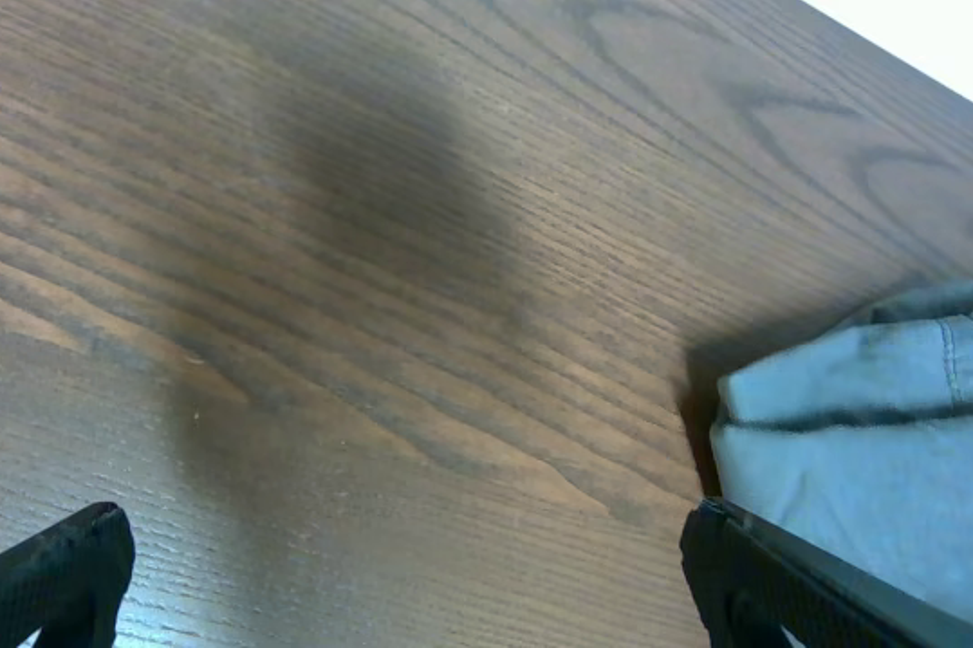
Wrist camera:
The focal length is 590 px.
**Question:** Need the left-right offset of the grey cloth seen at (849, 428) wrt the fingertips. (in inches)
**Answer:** Right 8in.

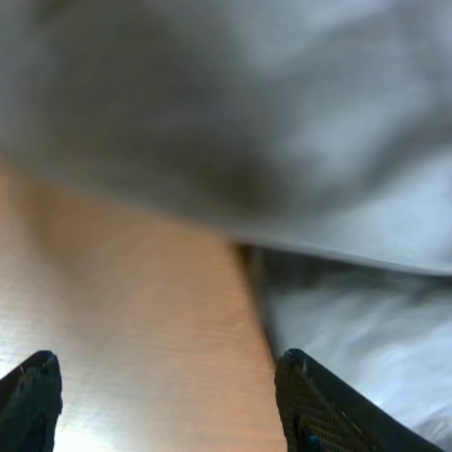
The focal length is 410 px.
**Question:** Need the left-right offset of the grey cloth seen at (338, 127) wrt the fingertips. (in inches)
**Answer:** Right 4in.

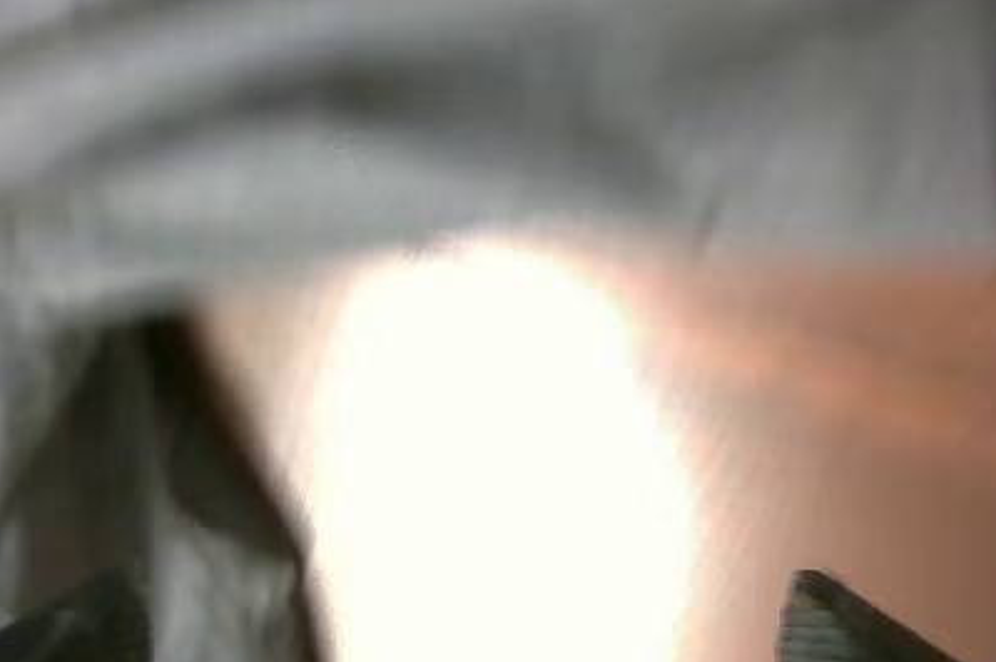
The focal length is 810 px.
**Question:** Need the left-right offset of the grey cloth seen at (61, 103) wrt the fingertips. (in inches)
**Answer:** Left 4in.

